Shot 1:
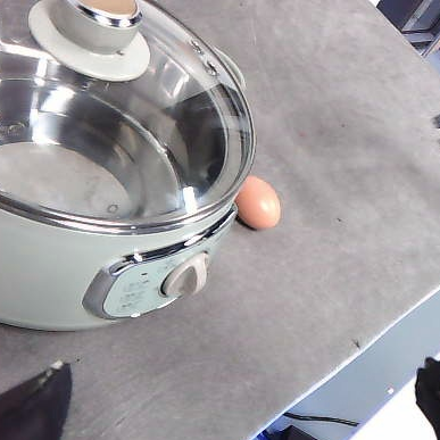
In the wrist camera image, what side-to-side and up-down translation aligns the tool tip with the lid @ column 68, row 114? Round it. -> 6 in to the left, 2 in up
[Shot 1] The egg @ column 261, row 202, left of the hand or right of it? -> Right
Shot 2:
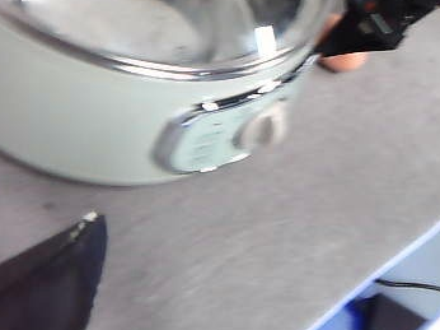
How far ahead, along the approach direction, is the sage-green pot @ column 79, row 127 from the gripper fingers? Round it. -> 7 in
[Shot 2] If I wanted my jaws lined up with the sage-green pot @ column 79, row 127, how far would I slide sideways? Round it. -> 5 in to the left
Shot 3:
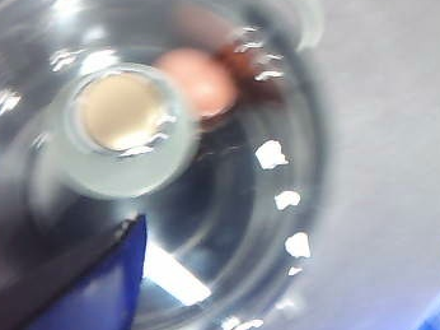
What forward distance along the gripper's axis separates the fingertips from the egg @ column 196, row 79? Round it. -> 11 in
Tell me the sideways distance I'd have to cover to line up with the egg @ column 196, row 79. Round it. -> 3 in to the left
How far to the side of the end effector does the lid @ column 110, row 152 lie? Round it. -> 4 in to the left
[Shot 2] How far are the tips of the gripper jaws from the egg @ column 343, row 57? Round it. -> 15 in
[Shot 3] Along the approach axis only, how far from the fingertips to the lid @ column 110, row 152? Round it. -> 6 in
